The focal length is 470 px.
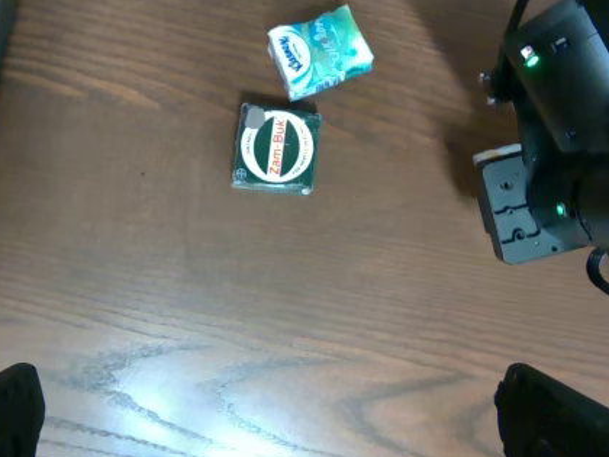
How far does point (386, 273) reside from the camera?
1.292 ft

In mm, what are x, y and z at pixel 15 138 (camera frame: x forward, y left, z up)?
(348, 226, 70)

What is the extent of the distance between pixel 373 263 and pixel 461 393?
0.428ft

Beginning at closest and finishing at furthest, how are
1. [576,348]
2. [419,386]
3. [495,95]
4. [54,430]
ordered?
1. [495,95]
2. [54,430]
3. [419,386]
4. [576,348]

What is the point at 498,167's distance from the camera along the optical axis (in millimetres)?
297

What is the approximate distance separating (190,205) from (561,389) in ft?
1.050

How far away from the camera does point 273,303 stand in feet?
1.234

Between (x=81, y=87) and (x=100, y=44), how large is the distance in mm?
39

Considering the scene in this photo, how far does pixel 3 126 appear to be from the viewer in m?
0.347

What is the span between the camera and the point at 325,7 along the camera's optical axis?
0.399 m

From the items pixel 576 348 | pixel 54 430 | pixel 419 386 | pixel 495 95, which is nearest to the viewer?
pixel 495 95

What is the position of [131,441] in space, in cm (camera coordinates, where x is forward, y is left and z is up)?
(35.1, 13.3, -16.4)

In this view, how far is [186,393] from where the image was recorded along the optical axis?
1.182 ft

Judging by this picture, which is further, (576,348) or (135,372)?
(576,348)

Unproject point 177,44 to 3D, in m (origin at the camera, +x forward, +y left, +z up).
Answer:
(0.375, 0.104, 0.150)

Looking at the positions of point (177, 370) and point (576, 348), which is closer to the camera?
point (177, 370)

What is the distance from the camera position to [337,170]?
39.2 centimetres

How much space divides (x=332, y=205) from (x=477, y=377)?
187mm

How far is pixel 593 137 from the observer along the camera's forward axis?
20.2cm

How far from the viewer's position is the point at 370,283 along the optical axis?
0.391 m

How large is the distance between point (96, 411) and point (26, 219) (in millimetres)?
157

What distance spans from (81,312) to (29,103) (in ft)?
0.555

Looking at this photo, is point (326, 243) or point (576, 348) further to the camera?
point (576, 348)
